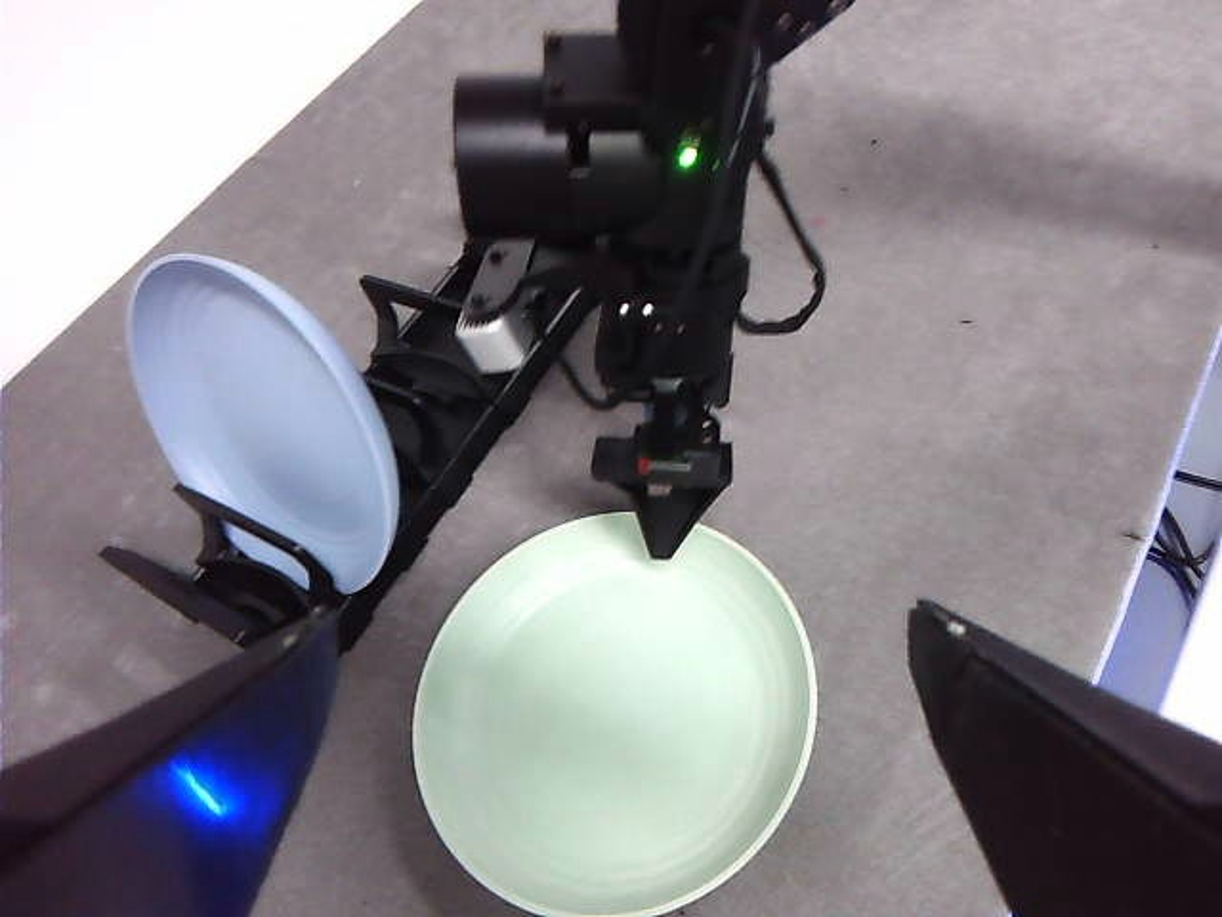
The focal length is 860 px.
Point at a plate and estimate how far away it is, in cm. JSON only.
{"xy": [613, 725], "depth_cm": 44.2}
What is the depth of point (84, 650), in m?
0.541
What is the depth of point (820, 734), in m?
0.416
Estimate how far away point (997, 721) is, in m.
0.107
